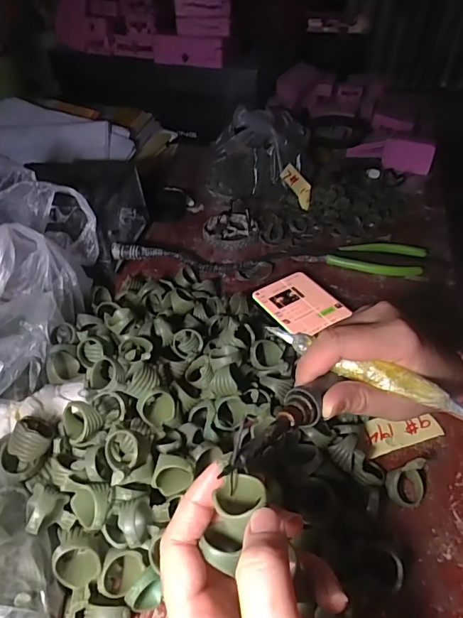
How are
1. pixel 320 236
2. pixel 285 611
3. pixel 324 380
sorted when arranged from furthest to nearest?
pixel 320 236
pixel 324 380
pixel 285 611

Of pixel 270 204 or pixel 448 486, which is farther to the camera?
pixel 270 204

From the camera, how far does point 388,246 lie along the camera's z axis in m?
0.531

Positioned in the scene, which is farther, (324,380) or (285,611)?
(324,380)

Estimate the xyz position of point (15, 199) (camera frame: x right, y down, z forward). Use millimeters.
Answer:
(-202, -102, 406)

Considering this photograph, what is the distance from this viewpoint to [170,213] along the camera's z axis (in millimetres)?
575

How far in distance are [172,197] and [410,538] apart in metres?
0.485

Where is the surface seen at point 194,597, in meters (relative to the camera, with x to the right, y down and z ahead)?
(-0.016, 0.125, 0.189)

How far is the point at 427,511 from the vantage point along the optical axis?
0.303 meters

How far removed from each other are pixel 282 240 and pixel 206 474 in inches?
14.52

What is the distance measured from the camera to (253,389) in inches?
13.63

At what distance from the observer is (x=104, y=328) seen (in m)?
0.381

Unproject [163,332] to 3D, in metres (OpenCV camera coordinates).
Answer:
(-0.057, 0.020, 0.365)

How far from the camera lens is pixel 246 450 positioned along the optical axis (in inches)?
8.45

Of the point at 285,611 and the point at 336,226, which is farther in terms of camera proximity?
the point at 336,226

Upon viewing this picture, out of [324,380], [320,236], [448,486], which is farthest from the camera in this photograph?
[320,236]

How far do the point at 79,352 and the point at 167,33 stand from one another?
0.521 metres

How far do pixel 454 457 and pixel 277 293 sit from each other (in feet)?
0.718

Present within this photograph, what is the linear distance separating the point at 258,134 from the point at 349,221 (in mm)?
176

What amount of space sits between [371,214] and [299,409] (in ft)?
1.368

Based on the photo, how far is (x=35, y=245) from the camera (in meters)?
0.356

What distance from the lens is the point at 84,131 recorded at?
64.0 cm

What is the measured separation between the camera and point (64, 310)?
0.392 m
